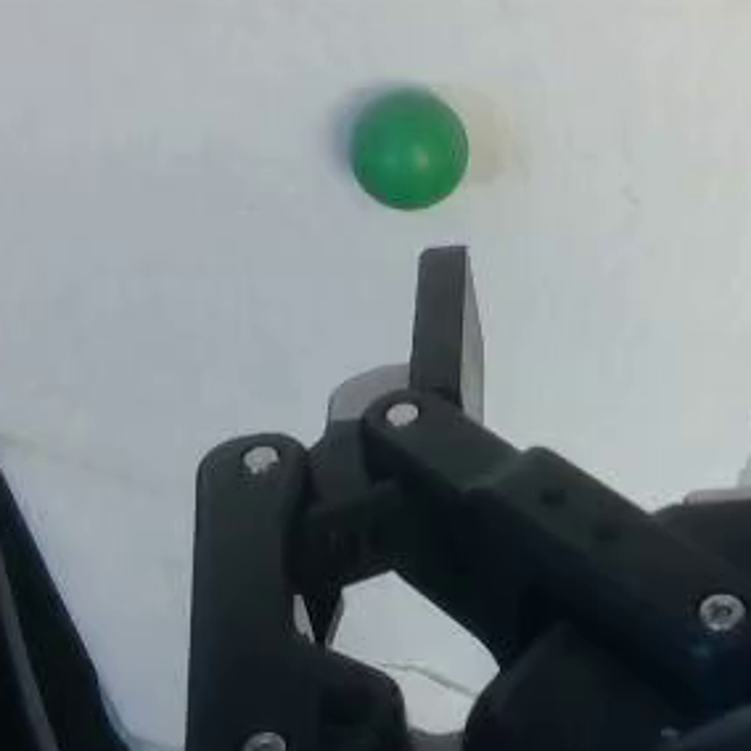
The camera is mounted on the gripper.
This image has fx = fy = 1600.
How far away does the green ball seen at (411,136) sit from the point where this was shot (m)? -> The camera is 0.579 m from the green ball seen at (411,136).
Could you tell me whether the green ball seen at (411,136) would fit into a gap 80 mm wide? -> Yes.
